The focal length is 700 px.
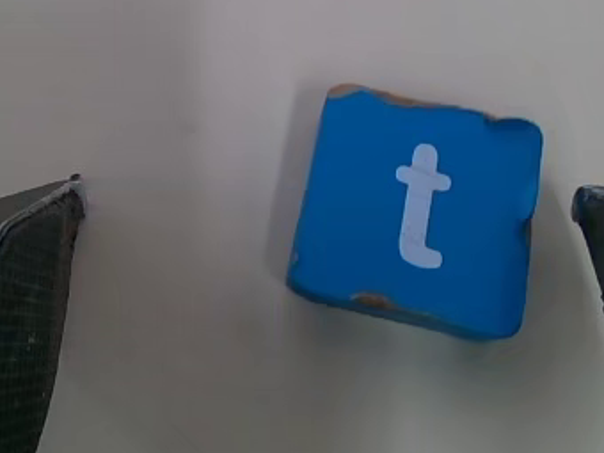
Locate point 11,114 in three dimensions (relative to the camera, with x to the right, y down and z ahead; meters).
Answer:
(-0.045, -0.017, 0.104)

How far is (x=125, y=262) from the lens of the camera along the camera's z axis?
0.102 metres

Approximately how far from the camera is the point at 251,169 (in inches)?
4.37

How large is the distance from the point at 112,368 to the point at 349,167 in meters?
0.044

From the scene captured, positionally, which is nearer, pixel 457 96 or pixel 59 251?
pixel 59 251

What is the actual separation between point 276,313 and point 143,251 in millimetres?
22

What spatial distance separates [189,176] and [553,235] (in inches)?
2.32

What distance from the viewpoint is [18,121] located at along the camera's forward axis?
0.104m

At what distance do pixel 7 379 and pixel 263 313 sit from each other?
0.042 meters

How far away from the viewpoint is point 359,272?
0.326ft

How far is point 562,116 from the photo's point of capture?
125mm

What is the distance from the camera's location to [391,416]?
0.104 m

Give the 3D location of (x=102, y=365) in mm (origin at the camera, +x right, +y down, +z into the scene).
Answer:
(-28, 19, 96)

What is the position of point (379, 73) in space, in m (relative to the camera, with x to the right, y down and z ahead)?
(0.013, -0.026, 0.120)

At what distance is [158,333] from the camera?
0.100 metres

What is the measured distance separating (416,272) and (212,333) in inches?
1.18

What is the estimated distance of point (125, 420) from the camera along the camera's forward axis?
95 millimetres

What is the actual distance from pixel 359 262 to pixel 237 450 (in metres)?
0.031

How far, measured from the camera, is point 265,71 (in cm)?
11.6
